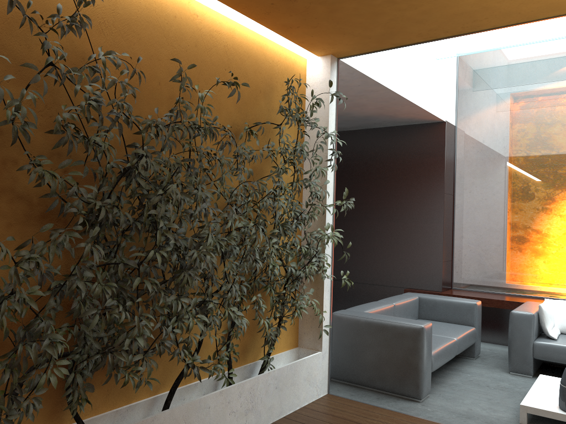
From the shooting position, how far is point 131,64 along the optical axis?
2.90m

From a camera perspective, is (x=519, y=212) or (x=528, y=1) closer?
(x=528, y=1)

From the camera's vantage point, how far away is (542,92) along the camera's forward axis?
6.61 meters

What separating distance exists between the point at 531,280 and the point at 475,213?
117 centimetres

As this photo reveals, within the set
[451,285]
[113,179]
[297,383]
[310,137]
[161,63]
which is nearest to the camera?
[113,179]

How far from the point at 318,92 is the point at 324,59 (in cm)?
29

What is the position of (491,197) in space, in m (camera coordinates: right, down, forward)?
(2.95, -0.20, 6.95)

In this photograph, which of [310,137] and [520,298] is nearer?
[310,137]

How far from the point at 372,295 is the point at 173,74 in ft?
17.1

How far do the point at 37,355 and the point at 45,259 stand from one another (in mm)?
414

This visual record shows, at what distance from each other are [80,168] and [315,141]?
6.43ft

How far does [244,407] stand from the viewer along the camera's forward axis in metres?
3.41

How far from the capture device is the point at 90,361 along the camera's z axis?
8.23ft

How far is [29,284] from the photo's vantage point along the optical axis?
75.8 inches

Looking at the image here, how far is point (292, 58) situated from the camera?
4.26 metres

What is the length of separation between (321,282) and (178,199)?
1.94m

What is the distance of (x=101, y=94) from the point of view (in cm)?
275

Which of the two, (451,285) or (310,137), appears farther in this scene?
(451,285)

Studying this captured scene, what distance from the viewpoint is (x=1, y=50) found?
7.58 feet

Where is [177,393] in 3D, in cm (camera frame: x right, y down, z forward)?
(-69, 119, 320)

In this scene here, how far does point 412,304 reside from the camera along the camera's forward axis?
5.81m

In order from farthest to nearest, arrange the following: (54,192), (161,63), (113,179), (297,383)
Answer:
1. (297,383)
2. (161,63)
3. (113,179)
4. (54,192)

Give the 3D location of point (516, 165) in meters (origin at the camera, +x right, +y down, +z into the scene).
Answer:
(3.23, -0.65, 6.77)
